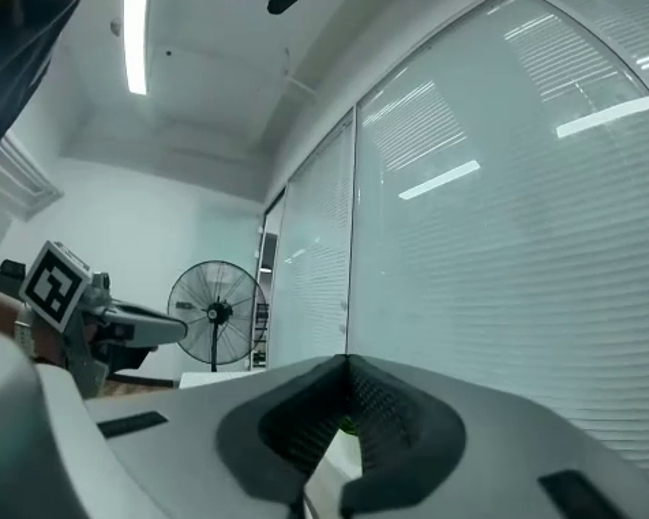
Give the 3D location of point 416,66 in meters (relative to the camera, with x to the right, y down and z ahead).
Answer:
(0.406, -0.930, 0.688)

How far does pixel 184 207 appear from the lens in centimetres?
239.6

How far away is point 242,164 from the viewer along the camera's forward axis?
2797 mm

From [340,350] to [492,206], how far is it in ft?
2.506

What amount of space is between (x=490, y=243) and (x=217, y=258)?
272.6 cm

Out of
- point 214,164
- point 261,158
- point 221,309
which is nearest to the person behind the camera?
point 221,309

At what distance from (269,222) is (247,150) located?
1205 millimetres

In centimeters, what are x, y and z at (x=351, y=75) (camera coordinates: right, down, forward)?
(15.8, -141.3, 124.4)

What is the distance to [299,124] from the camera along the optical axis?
2.147m

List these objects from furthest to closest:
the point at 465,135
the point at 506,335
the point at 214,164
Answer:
the point at 214,164 > the point at 465,135 > the point at 506,335

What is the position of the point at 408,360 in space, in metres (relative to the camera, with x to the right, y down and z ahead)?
(0.241, 0.304, 0.546)

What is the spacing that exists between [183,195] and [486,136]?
307.0 centimetres

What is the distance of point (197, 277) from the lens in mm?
1472

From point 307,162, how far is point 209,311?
1.417 m

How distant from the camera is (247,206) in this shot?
2.735 meters

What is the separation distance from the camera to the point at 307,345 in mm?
1110

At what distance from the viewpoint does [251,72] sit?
5.835 feet

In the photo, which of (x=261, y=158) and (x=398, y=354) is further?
(x=261, y=158)

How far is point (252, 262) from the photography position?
2667 mm

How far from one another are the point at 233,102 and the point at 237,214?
146.3cm

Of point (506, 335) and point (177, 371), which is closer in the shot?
point (506, 335)

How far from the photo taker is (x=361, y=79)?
1.083 metres
